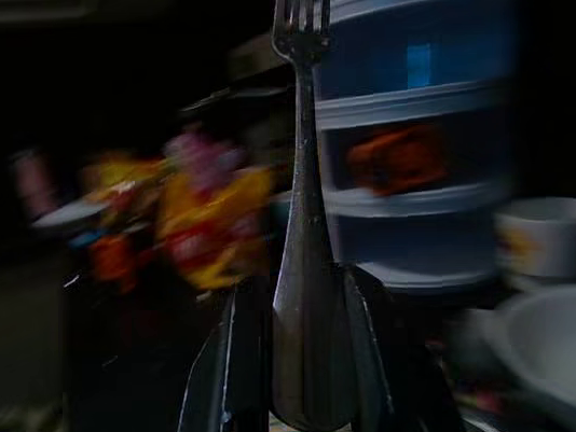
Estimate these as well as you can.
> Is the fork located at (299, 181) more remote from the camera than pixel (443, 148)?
no
